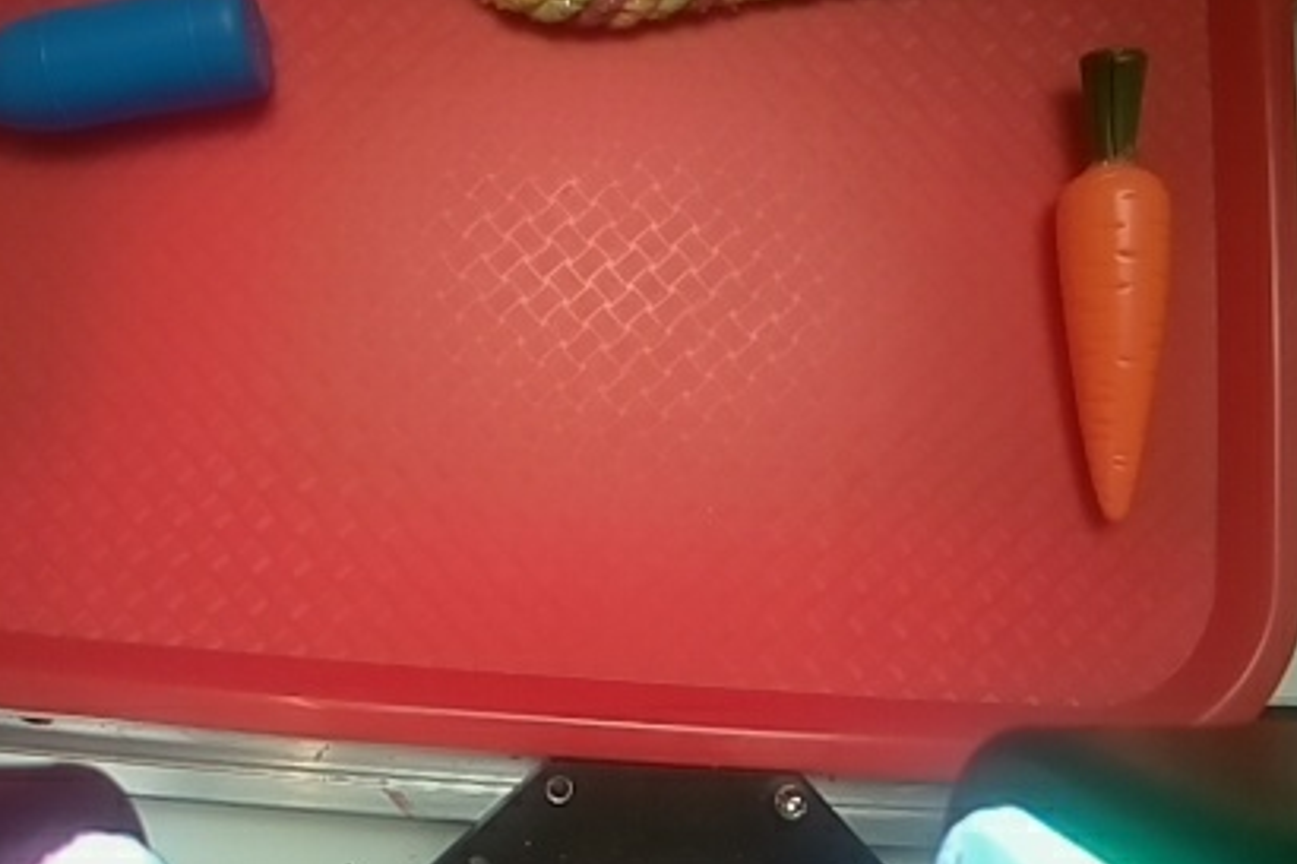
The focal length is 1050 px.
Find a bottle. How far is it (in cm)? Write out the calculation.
Location: (83, 61)
Edge pixels: (61, 10), (81, 132)
Apparent size = √((81 - 61)² + (132 - 10)²) = 124 px
Actual size ≈ 3.3 cm
Depth = focal length · actual size / apparent size = 1050 · 3.3 / 124 = 27.9 cm
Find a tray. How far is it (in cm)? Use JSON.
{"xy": [510, 650], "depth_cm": 29.2}
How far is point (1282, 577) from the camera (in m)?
0.28
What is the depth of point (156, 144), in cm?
30.8
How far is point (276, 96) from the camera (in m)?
0.31
